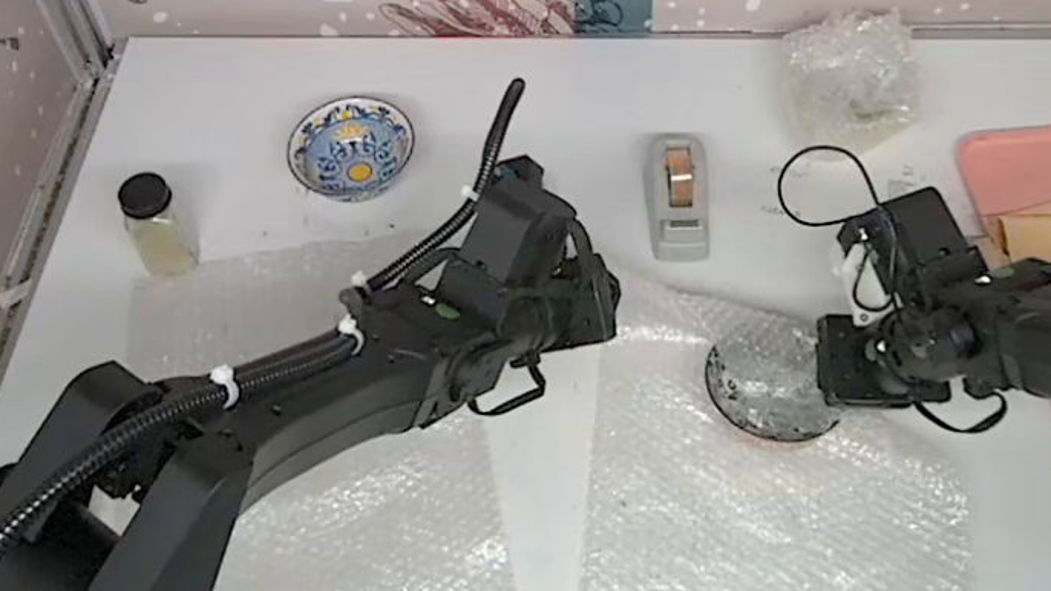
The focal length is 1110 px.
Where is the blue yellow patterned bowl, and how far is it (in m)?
(345, 147), 1.118 m
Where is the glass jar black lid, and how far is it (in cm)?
(167, 247), 101.3 cm
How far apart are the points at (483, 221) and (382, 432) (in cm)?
15.6
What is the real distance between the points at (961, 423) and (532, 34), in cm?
66.2
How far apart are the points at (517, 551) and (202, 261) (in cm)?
41.6
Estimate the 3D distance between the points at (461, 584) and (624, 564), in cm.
12.6
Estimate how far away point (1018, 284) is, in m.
0.680
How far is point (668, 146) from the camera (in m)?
1.077
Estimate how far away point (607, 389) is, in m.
0.959
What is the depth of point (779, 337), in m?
0.924
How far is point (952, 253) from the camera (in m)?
0.754
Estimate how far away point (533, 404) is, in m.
0.769
